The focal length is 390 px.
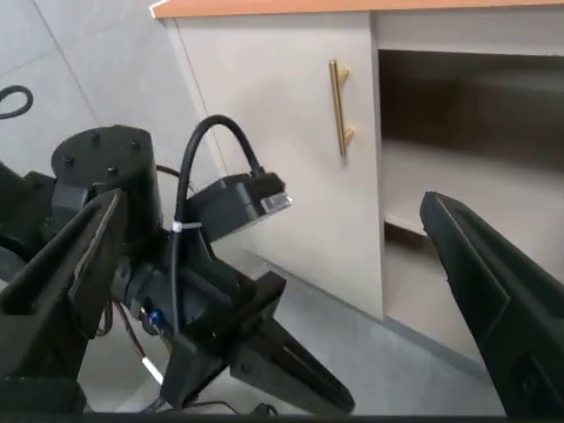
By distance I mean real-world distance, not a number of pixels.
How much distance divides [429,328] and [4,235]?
2.411ft

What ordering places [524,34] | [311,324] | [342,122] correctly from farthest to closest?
[311,324] → [342,122] → [524,34]

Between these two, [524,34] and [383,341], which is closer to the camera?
[524,34]

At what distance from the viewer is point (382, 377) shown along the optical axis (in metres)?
0.895

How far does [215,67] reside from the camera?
0.628m

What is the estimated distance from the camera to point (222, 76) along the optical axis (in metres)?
0.633

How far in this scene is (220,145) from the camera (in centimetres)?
78.4

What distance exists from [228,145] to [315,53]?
32.4 cm

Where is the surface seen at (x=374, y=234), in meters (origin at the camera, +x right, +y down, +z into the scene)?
(0.153, 0.038, 0.653)

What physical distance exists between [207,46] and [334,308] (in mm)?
731

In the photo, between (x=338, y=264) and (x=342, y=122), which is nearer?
(x=342, y=122)

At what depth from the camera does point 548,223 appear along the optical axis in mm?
577

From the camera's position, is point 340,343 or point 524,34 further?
point 340,343

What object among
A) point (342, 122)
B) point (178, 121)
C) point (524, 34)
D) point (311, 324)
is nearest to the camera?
point (524, 34)

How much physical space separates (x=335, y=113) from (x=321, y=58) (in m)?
0.072

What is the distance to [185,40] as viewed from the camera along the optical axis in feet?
2.081

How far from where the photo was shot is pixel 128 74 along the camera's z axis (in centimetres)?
63.0

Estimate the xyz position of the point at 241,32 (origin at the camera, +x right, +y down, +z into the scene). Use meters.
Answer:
(-0.058, -0.258, 0.543)

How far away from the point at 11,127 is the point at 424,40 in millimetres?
578

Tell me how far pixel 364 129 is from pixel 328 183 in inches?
5.59

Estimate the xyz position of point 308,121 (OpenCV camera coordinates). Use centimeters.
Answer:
(3.9, -13.4, 57.4)

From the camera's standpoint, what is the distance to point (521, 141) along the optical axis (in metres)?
0.706

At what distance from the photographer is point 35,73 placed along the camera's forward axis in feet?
1.761
